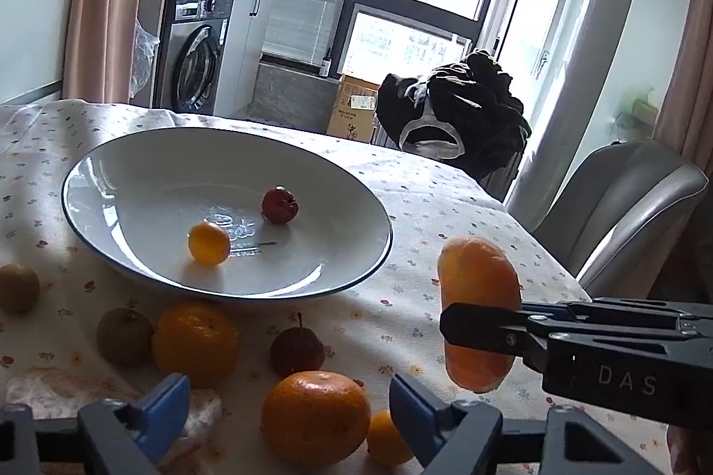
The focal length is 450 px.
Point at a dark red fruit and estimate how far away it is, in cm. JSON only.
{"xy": [297, 352], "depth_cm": 20.6}
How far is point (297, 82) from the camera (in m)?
2.581
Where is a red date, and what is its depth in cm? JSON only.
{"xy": [279, 203], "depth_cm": 30.1}
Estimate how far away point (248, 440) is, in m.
0.180
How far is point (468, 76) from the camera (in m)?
1.110
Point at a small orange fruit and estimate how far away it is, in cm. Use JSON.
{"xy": [208, 244], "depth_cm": 24.8}
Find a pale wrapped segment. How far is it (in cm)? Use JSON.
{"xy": [57, 391], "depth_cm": 15.6}
